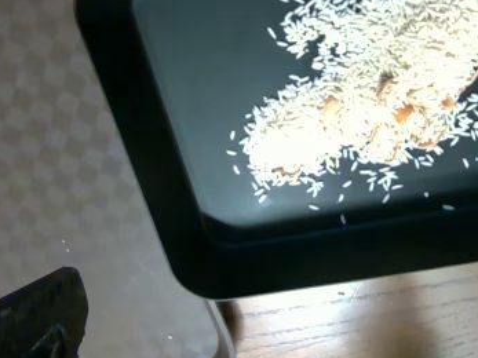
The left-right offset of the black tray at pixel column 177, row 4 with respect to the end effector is 6.7 cm left.
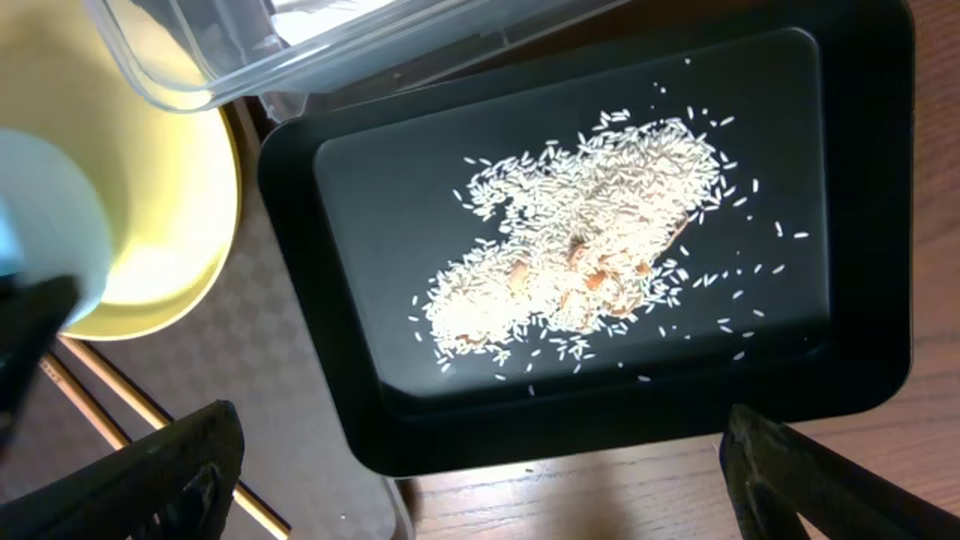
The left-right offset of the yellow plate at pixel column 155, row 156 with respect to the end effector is 17.2 cm left.
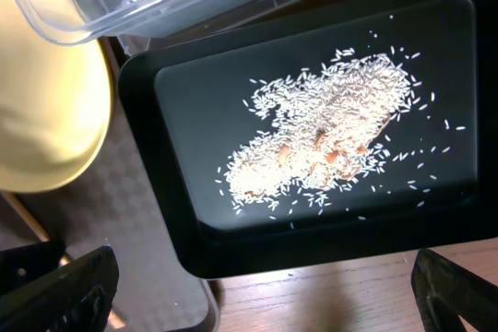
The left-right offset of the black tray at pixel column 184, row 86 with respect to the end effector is 6.3 cm left.
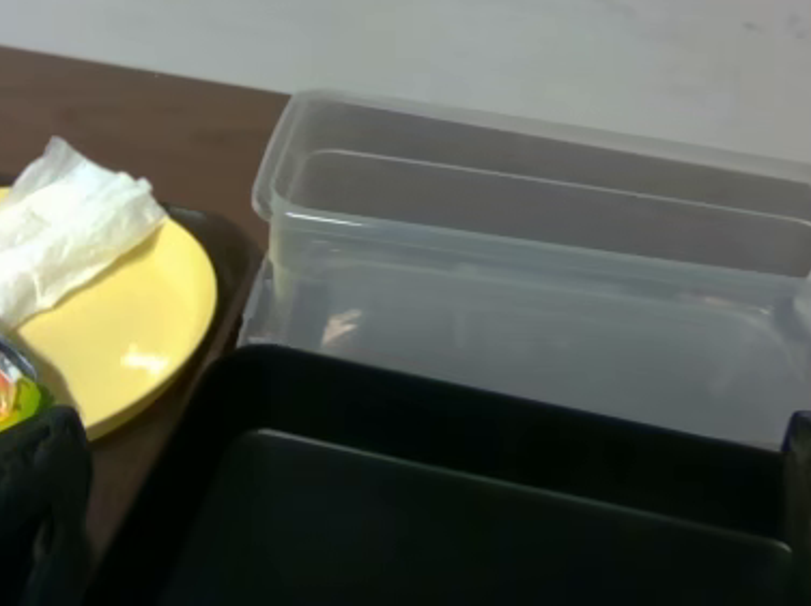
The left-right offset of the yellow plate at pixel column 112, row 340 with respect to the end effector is 14.6 cm left.
